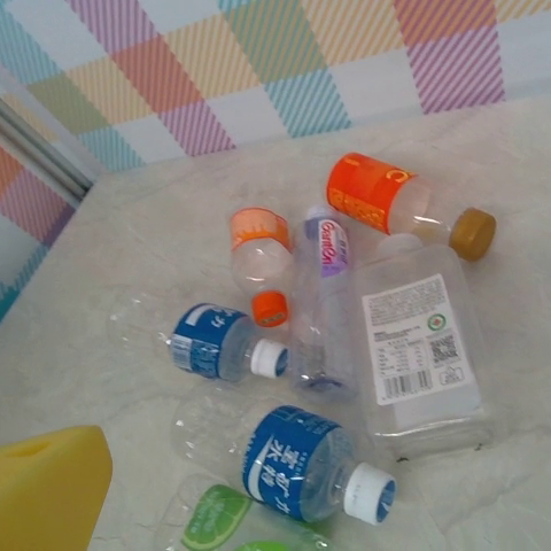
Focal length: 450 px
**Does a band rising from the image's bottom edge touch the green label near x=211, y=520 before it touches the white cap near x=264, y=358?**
yes

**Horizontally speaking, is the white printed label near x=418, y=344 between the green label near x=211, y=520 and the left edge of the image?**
no

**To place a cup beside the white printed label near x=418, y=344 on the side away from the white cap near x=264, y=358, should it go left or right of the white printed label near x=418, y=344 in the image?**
right

